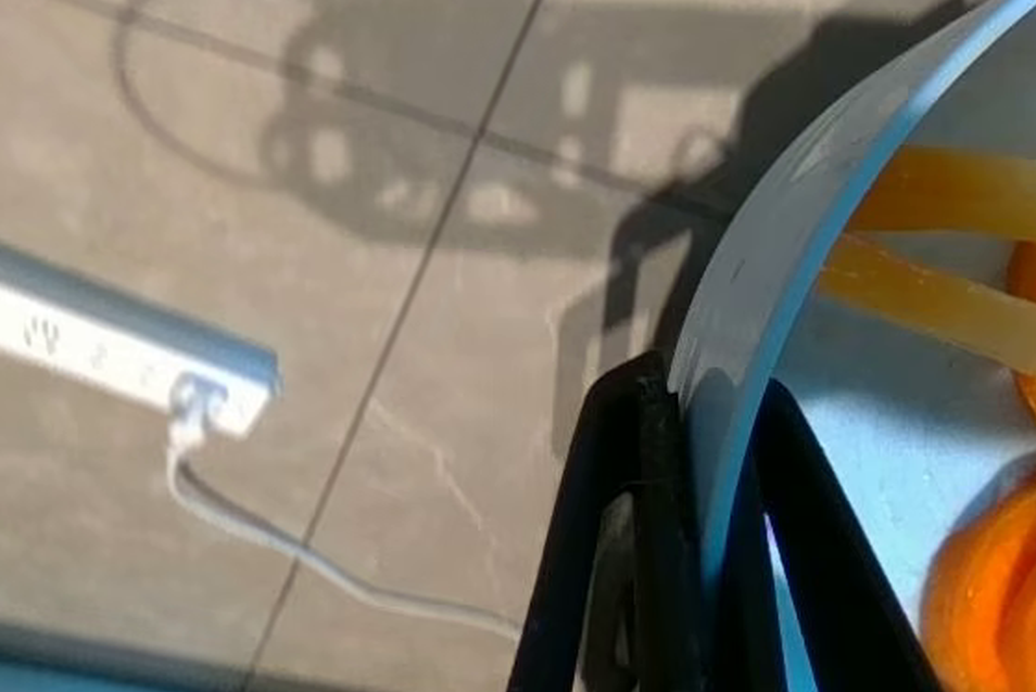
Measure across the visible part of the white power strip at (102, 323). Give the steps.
Physical span ≈ 6.7 cm
Opposite edges: (80, 379), (116, 289)
Span in pixels = sqrt((116 - 80)^2 + (379 - 289)^2) = 97 px
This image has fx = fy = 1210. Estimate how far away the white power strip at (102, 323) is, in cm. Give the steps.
Depth = focal length * physical span / span in pixels = 1210 * 6.7 / 97 = 83.6 cm
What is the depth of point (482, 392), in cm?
85.3
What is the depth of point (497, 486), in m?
0.935
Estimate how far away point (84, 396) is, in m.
0.851
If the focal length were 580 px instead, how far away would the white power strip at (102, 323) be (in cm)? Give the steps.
Depth = focal length * physical span / span in pixels = 580 * 6.7 / 97 = 40.1 cm
